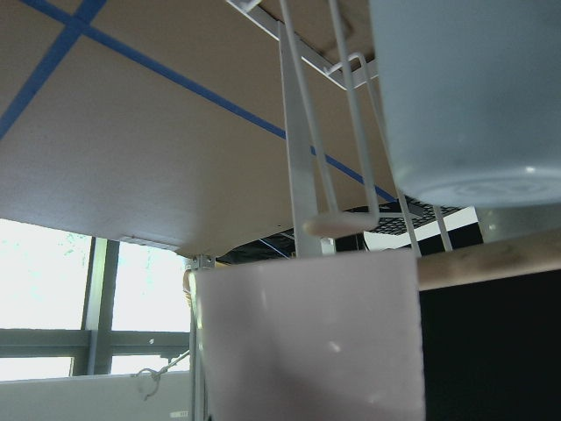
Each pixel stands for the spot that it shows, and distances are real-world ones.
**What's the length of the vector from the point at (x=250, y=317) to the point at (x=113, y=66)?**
The direct distance between the point at (x=250, y=317) and the point at (x=113, y=66) works out to 25.2 cm.

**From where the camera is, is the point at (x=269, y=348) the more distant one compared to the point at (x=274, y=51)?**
No

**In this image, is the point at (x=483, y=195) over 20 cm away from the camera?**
No

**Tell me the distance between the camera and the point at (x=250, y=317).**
The point at (x=250, y=317) appears at a camera distance of 9.8 cm.

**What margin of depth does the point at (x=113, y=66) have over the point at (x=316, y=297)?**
Behind the point at (x=316, y=297), at a greater camera distance, sits the point at (x=113, y=66), by 19.1 cm.

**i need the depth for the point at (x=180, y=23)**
The camera is separated from the point at (x=180, y=23) by 25.2 cm.

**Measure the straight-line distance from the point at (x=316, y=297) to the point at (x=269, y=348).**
The Euclidean distance from the point at (x=316, y=297) to the point at (x=269, y=348) measures 1.7 cm.

